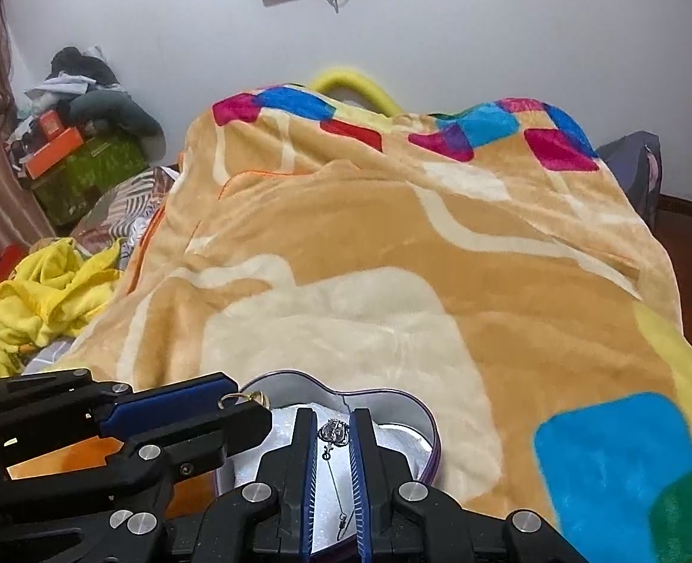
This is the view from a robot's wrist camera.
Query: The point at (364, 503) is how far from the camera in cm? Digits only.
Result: 7.1
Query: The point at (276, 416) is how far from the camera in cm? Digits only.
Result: 16.9
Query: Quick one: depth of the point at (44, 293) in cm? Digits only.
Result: 47.6
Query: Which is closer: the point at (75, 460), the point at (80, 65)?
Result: point at (75, 460)
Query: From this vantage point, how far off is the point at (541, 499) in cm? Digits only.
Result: 12.6
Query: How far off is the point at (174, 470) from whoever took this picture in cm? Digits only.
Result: 8.9
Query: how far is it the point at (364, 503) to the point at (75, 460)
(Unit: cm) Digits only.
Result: 17.9
